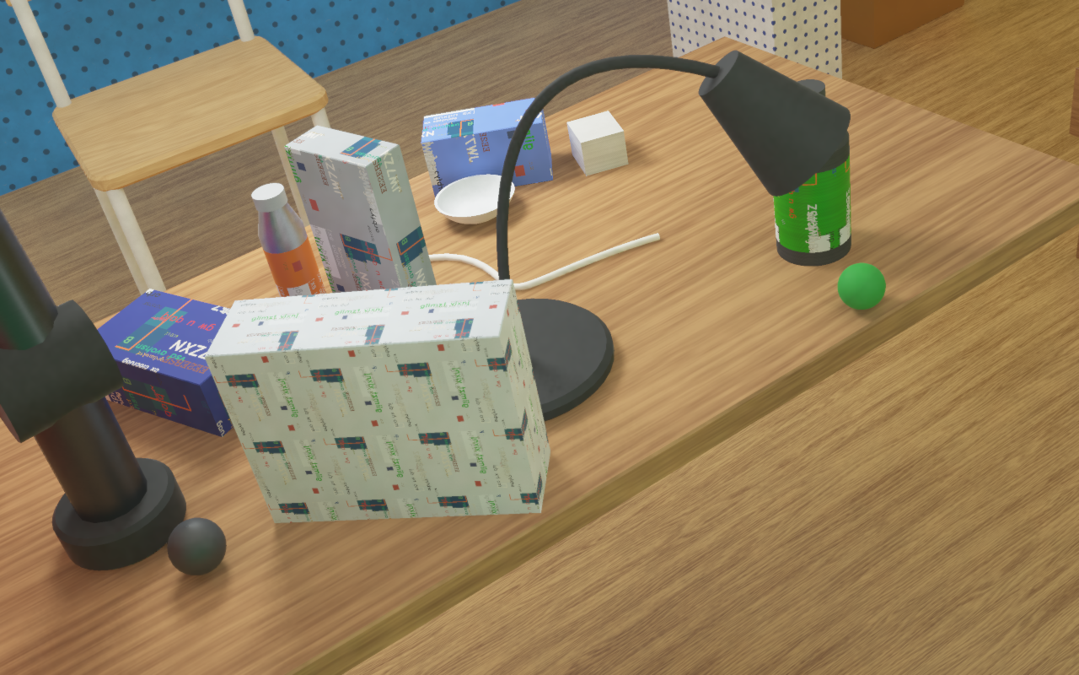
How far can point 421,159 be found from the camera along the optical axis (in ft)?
9.482

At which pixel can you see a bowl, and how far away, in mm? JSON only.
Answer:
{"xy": [470, 199], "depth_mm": 1286}

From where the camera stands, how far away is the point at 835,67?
2625 mm

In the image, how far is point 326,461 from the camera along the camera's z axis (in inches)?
34.90

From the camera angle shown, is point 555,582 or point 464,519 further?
point 555,582

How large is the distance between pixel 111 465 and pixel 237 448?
136 millimetres

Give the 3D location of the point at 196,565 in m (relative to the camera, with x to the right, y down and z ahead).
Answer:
(-0.252, 0.168, 0.880)

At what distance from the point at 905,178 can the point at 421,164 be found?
182.0 centimetres

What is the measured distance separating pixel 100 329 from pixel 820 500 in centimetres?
109.3

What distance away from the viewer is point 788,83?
0.838 metres

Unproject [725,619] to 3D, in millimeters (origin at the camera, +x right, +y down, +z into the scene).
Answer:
(253, 384, 1631)

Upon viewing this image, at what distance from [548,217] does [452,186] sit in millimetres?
118

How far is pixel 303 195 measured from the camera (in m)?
1.048

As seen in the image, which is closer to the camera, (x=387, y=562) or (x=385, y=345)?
(x=385, y=345)

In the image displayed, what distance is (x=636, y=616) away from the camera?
5.451 feet

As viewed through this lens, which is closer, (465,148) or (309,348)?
(309,348)

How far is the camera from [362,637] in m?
0.835

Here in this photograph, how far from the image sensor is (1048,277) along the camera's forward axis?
2.110m
